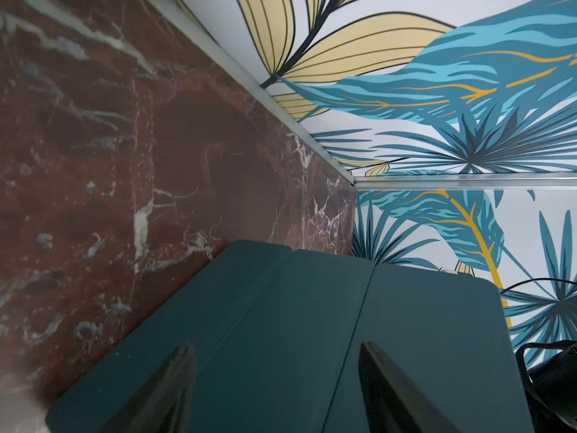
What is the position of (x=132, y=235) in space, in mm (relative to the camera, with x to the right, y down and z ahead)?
(-118, 13, 175)

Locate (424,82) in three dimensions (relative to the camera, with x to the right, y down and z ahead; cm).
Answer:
(16.8, -15.5, 30.8)

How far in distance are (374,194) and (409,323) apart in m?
0.665

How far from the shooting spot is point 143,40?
0.174 metres

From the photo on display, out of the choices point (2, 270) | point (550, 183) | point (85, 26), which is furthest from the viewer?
point (550, 183)

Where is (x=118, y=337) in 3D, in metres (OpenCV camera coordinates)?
(-0.125, 0.084, 0.172)

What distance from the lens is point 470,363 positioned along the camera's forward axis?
5.50 inches

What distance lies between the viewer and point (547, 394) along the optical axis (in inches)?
10.40

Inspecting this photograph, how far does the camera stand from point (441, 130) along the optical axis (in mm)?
434

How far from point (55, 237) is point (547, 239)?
2.850 feet

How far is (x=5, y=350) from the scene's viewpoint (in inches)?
4.80

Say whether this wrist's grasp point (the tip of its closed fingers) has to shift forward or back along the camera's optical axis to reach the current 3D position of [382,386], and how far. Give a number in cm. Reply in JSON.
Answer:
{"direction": "back", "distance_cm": 1.7}

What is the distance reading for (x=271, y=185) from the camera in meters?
0.336

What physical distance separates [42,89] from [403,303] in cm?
25.7

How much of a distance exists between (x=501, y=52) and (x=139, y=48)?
0.339 meters

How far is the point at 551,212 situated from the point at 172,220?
81.2cm

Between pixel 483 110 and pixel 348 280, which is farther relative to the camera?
pixel 483 110

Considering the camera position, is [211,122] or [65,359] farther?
[211,122]

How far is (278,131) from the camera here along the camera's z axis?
344 millimetres

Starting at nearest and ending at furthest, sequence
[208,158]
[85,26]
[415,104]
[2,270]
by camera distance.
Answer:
[2,270] < [85,26] < [208,158] < [415,104]

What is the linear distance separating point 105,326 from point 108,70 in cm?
16.4

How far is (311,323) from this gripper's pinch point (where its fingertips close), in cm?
7.6

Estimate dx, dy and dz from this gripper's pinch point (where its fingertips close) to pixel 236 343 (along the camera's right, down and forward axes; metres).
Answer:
(-0.029, 0.028, 0.062)

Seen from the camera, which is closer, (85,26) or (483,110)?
(85,26)

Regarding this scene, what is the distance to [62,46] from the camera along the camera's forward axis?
13.4 centimetres

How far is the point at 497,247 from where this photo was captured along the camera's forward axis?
630mm

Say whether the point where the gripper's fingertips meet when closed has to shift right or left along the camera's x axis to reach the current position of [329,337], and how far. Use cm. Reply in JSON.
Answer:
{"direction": "right", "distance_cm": 3.1}
